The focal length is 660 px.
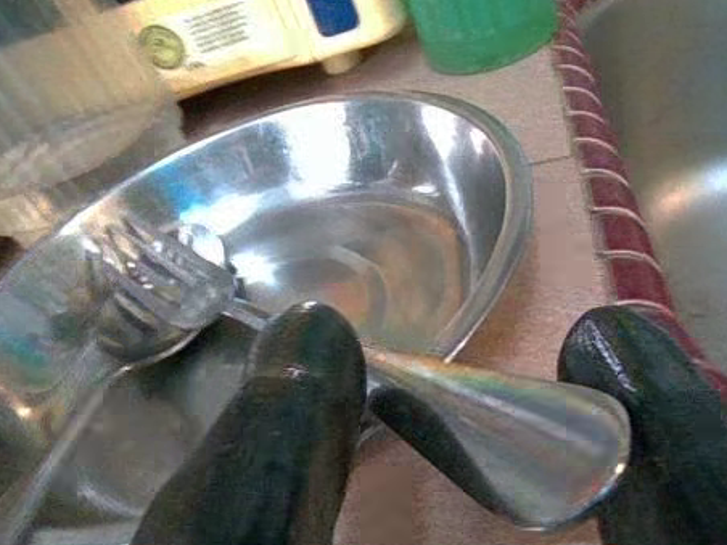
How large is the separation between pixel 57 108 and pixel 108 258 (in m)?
0.10

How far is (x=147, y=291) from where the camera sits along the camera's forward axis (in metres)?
0.19

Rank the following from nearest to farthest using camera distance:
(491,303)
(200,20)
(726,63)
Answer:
(491,303), (200,20), (726,63)

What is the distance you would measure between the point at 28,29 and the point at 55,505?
0.19 metres

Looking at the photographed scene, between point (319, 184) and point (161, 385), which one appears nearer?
point (161, 385)

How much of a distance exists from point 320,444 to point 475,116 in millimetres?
120

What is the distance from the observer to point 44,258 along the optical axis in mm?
196

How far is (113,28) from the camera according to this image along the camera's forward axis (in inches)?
10.92

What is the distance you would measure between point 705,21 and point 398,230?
241mm

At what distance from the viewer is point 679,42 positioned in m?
0.32

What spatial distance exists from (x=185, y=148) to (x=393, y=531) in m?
0.15

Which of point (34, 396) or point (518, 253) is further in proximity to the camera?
point (34, 396)

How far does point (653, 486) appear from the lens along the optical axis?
6.7 centimetres

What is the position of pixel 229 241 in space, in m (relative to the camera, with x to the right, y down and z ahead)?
(-0.042, -0.009, 0.209)

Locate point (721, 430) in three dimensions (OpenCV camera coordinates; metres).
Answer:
(0.040, 0.017, 0.068)

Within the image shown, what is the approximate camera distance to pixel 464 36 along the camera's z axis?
258 mm

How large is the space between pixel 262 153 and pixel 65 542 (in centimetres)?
12.8

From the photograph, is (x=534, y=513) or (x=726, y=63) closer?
(x=534, y=513)

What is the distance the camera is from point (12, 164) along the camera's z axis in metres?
0.26

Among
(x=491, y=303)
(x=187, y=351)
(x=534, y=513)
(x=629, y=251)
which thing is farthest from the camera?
(x=187, y=351)

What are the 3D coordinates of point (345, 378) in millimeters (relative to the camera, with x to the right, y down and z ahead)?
(-2, 14, 85)

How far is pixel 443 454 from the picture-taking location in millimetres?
95

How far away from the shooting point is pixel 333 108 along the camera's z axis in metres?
0.21
